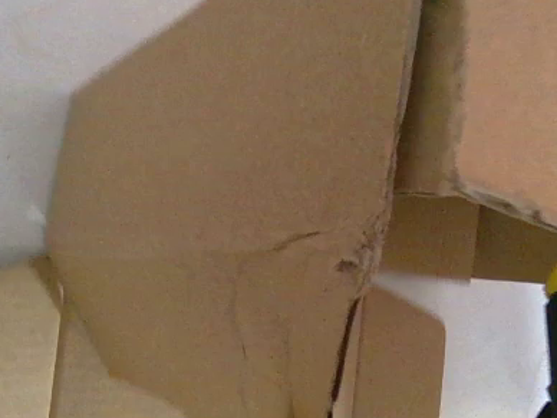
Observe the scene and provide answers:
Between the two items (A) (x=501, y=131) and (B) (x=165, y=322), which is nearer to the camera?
(A) (x=501, y=131)

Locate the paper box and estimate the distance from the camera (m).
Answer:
(234, 216), 0.097 m

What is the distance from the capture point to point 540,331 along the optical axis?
0.389 metres

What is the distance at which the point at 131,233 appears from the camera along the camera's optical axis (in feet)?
0.433

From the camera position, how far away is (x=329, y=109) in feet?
0.259

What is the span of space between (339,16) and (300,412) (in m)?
0.057

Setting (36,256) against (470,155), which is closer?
(470,155)

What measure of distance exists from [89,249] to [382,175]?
10.8 cm

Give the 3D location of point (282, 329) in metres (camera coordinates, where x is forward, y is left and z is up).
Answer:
(0.087, -0.001, -0.019)

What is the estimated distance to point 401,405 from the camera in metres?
0.292

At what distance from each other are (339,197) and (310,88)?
0.018 meters

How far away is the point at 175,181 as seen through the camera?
0.116 m

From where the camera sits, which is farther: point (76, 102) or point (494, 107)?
point (76, 102)

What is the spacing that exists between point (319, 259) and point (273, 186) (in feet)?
0.053

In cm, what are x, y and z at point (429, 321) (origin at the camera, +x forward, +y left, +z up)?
(30.9, -8.4, -6.2)

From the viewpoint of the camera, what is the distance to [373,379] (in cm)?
27.8

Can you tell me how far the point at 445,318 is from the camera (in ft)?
1.044

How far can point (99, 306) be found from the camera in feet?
0.551
